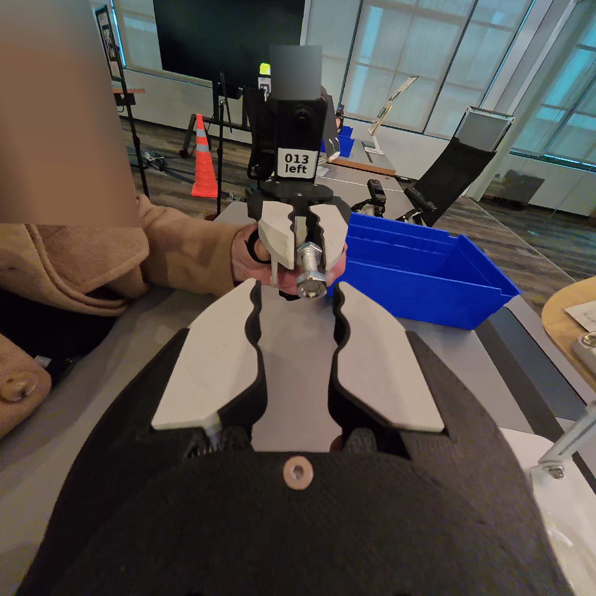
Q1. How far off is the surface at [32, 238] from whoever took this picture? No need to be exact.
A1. ~0.19 m

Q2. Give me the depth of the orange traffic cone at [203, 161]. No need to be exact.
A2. ~2.49 m

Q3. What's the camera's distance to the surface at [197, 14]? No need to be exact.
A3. ~2.80 m

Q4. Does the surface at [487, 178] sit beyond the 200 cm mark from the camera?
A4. yes

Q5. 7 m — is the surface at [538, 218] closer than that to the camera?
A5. yes

